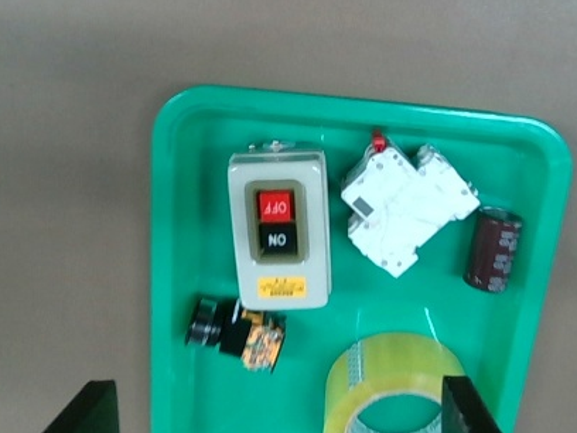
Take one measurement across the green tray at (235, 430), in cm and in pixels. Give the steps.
True size ≈ 26.3 cm
Edge pixels: (152, 300), (542, 303)
Size in the image = √((542 − 152)² + (303 − 300)²) = 390 px
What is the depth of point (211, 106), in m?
0.339
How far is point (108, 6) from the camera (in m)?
0.345
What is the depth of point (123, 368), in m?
0.422
